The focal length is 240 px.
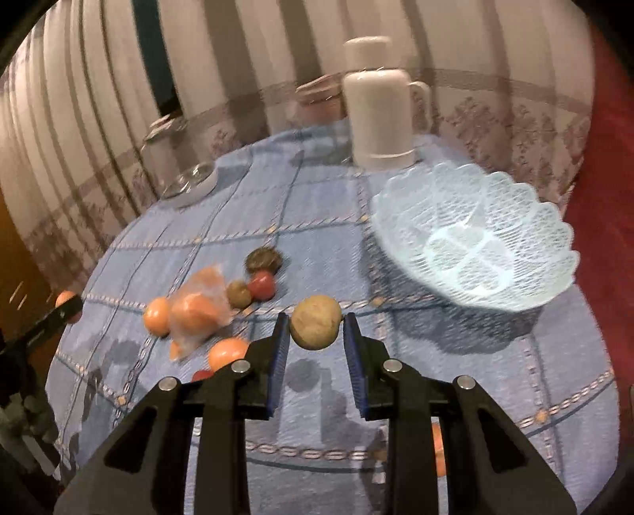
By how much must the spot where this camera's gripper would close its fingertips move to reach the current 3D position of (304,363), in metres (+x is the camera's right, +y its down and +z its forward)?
(-0.008, 0.047, 0.054)

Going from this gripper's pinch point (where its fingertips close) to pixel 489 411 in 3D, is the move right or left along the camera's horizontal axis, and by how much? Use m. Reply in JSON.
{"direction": "right", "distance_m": 0.050}

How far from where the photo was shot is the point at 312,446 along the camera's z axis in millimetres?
129

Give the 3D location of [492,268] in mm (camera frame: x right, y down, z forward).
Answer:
(180, 9, 199)

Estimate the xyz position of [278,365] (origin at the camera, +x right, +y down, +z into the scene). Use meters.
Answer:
(-0.013, 0.040, 0.085)

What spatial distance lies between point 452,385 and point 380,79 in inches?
15.95

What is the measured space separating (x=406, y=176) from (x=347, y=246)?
108 mm

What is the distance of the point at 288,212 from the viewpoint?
0.35 metres

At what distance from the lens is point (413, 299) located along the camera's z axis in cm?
20.3

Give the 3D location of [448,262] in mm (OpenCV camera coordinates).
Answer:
(136, 3, 220)

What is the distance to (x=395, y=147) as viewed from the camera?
0.38m

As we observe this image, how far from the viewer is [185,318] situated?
0.636 feet

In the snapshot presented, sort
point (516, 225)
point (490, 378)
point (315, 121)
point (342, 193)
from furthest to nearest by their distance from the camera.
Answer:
point (315, 121) → point (342, 193) → point (516, 225) → point (490, 378)

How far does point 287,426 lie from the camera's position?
0.14 meters

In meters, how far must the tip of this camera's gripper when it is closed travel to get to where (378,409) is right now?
0.07

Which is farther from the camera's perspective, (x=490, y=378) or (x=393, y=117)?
(x=393, y=117)

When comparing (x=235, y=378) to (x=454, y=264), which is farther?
(x=454, y=264)

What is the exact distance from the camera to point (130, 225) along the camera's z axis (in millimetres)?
453

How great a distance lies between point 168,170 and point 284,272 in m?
0.47

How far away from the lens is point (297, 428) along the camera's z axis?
5.58 inches

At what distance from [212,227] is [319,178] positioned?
7.88 inches

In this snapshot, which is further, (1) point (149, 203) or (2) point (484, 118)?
(1) point (149, 203)

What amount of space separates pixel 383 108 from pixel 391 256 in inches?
11.65

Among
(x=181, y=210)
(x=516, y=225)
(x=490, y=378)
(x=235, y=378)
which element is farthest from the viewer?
(x=181, y=210)

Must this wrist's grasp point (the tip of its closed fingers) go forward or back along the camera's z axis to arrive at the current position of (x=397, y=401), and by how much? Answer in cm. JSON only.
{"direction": "back", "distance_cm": 6.9}

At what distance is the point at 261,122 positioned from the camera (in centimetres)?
58.7

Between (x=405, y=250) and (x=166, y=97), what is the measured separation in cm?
78.8
